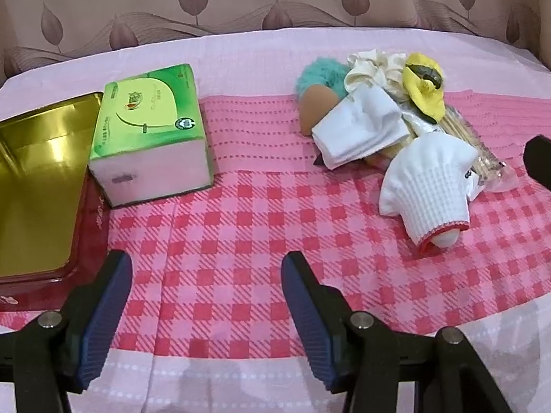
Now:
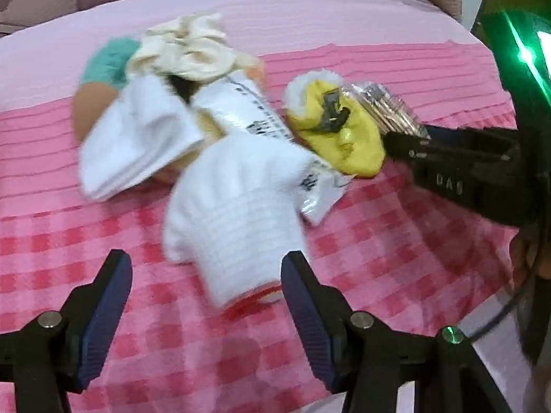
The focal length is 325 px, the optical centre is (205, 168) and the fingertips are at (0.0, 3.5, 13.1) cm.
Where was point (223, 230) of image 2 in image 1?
[425, 190]
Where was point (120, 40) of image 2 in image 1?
[325, 59]
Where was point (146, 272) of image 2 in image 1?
[364, 220]
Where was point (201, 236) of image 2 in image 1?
[410, 192]
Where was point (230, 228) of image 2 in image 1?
[432, 186]
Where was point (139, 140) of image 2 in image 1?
[372, 127]
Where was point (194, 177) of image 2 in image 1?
[409, 154]
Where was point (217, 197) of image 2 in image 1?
[424, 167]
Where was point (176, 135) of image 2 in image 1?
[395, 128]
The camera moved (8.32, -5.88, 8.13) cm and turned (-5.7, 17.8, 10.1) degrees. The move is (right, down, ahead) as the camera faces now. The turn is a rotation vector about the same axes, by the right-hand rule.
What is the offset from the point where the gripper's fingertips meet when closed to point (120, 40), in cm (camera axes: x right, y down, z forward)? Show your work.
Same point in image 1: (325, 59)
Lens distortion: too large to triangulate
Depth by eye ≈ 27.5 cm
Right of the camera ≈ -7.9 cm
Down from the camera ≈ -11.7 cm
Offset = (right, down, depth) - fingertips = (-7.9, -11.7, 27.5) - (0.0, 3.5, 13.1) = (-7.9, -15.2, 14.4) cm
Would the fingertips close on that exact spot? no
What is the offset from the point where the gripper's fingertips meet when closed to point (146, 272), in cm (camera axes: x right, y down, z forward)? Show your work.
Same point in image 1: (364, 220)
Lens distortion: too large to triangulate
Depth by eye ≈ 17.8 cm
Right of the camera ≈ -3.4 cm
Down from the camera ≈ 6.0 cm
Offset = (right, down, depth) - fingertips = (-3.4, 6.0, 17.8) - (0.0, 3.5, 13.1) = (-3.4, 2.5, 4.7) cm
Would the fingertips close on that exact spot? no
